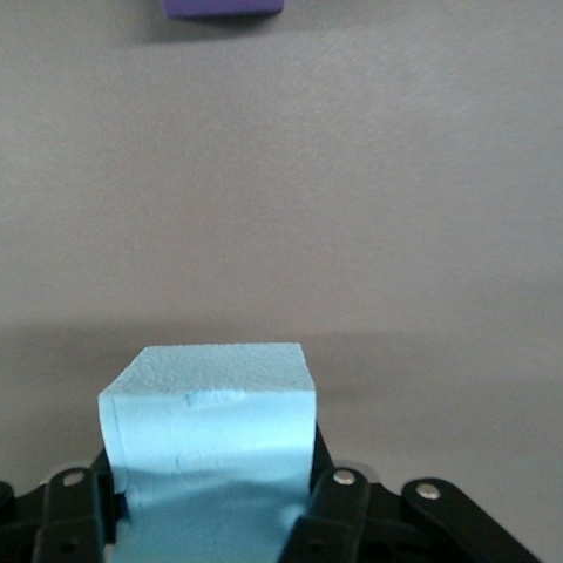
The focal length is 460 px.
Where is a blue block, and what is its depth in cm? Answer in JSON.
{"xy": [209, 425], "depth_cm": 12.7}
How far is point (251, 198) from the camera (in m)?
0.248
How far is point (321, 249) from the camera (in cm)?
25.2
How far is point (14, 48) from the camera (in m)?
0.236
